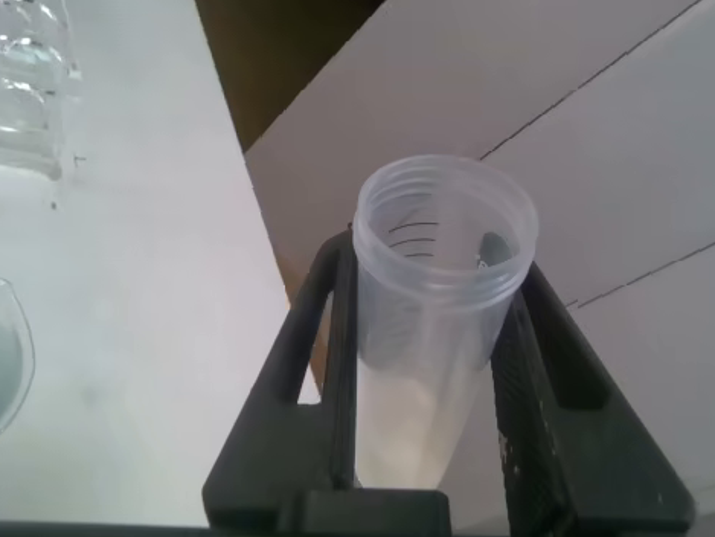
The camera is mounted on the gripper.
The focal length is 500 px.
The camera's distance to the spot at [240, 299] is greater than its distance to the spot at [109, 328] by 7.9 centimeters.
The estimated distance from the spot at [525, 16] to the spot at [639, 160] is 36.3 centimeters.
The spot at [697, 347] lies at roughly 71.3 centimeters from the camera.
The camera is separated from the spot at [639, 160] by 90.2 centimeters.
The camera sees the spot at [160, 276] at a depth of 35.9 centimeters.
In this image, the depth of the spot at [525, 16] is roughly 96.6 centimeters.
The spot at [354, 64] appears at a camera distance of 115.0 centimeters.
